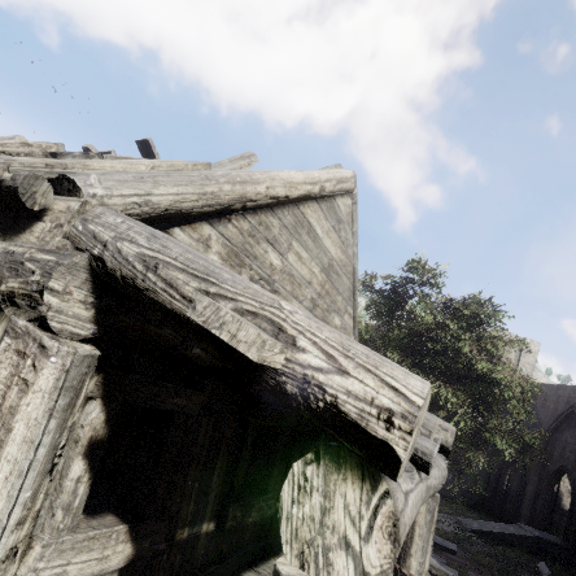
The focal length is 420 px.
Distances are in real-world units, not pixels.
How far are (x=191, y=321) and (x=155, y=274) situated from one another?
0.38 meters

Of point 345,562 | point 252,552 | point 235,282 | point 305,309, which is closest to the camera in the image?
point 345,562

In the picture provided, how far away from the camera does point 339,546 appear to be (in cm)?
168

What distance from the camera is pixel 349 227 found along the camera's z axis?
7.58 meters

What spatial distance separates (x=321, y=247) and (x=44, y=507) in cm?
498

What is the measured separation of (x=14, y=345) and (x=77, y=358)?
31cm

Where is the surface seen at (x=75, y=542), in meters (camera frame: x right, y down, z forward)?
(-1.47, 1.78, 2.86)

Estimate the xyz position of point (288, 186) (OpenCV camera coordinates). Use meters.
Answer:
(0.02, -1.25, 5.22)

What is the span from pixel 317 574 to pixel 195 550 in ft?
10.7

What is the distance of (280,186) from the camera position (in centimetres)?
506

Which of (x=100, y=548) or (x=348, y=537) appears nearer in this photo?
(x=348, y=537)

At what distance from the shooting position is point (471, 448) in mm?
17398

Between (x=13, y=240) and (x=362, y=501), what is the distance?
9.08 feet

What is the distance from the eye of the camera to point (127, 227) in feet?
8.71

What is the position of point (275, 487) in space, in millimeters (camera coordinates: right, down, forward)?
(-175, 2946, 5985)

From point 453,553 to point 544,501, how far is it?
64.7ft

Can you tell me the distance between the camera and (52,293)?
2473mm

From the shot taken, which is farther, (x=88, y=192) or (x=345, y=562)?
(x=88, y=192)

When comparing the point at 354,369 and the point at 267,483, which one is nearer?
the point at 354,369

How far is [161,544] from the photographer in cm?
366

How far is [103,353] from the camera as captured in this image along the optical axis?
3.05 metres

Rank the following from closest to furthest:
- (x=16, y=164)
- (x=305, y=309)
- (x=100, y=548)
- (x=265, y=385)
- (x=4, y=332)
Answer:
1. (x=265, y=385)
2. (x=4, y=332)
3. (x=16, y=164)
4. (x=100, y=548)
5. (x=305, y=309)

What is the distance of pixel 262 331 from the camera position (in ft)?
6.35
